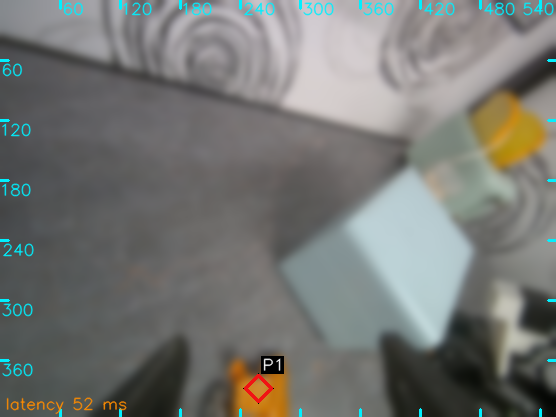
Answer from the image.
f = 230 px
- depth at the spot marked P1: 25.6cm
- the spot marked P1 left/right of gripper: Left
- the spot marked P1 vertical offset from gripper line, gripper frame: Down by 19.1cm
